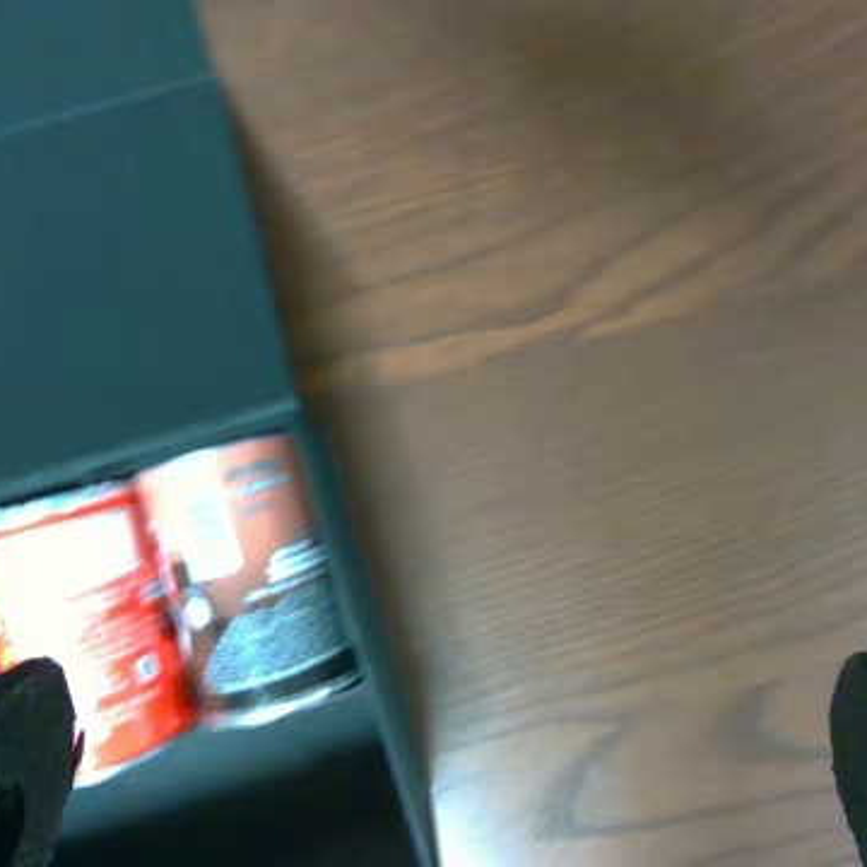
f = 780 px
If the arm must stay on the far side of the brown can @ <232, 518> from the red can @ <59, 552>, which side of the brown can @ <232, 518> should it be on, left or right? right
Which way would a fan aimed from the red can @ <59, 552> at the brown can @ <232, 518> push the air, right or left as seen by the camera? right
